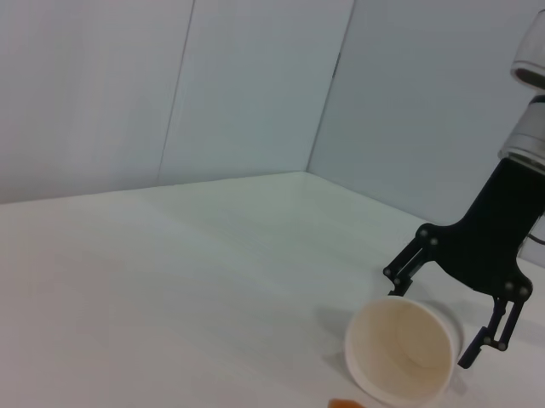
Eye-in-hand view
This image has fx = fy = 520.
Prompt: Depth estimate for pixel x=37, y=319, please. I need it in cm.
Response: 32.7 cm.

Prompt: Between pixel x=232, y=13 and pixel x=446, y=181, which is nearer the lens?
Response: Pixel x=232, y=13.

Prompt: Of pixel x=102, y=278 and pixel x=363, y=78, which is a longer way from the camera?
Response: Pixel x=363, y=78.

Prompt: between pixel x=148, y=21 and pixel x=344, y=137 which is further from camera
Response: Pixel x=344, y=137.

